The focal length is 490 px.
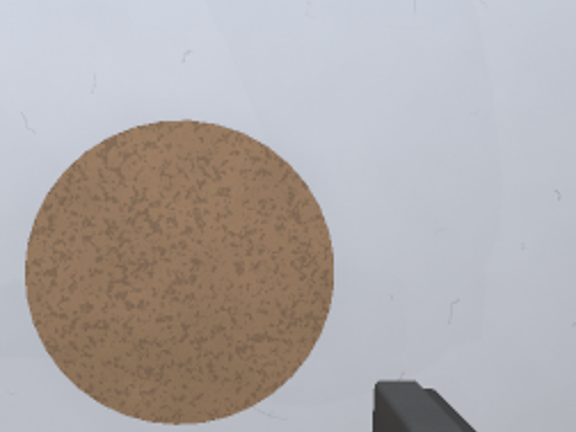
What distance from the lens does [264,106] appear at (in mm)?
164

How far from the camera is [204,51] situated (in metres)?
0.16

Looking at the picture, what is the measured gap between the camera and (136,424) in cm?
16.3

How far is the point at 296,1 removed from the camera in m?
0.16

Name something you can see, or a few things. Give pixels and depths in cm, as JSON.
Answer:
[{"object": "coaster", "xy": [179, 273], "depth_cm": 15.8}]

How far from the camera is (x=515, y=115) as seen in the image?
18.3 centimetres

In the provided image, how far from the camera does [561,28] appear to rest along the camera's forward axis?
0.601 feet

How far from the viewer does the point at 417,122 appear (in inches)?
6.90

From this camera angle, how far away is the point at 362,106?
0.560 ft
